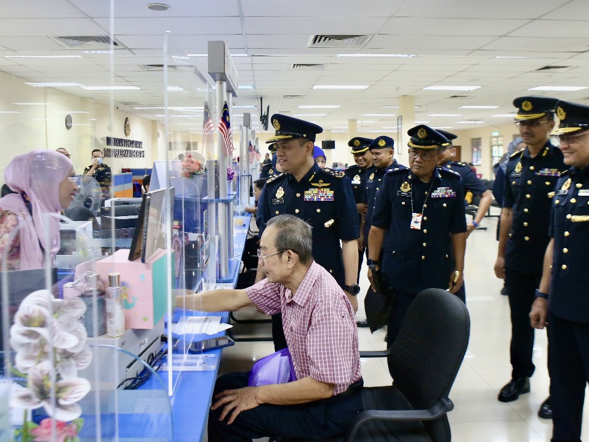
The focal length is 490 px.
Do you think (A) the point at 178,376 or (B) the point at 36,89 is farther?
(A) the point at 178,376

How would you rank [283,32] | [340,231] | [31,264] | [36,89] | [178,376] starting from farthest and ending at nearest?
1. [283,32]
2. [340,231]
3. [178,376]
4. [36,89]
5. [31,264]

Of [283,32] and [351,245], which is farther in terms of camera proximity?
[283,32]

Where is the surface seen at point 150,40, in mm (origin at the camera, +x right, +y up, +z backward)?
(-1562, 1962, -5342)

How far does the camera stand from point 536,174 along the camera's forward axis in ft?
8.29

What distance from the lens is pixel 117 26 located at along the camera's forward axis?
190 inches

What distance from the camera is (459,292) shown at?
272 centimetres

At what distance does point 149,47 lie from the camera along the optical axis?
566 centimetres

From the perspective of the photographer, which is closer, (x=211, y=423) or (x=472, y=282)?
(x=211, y=423)

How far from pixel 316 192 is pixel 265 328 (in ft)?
5.96

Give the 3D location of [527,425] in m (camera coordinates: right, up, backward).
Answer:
(1.18, -1.03, -2.43)

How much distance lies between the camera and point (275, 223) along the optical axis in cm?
168

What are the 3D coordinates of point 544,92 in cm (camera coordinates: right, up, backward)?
(515, 265, -986)

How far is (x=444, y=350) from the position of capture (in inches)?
59.1

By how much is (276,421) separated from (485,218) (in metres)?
10.9

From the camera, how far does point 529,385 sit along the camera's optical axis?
2769 millimetres

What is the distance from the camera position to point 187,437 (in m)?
1.16

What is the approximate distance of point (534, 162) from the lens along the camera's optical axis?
2557 mm

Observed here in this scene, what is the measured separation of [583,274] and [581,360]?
38cm

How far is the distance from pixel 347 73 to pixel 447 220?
18.3 feet

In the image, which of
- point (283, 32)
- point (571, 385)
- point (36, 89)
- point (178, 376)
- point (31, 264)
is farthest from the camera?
point (283, 32)

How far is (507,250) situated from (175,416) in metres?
2.09

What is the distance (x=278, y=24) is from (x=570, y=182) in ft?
11.4
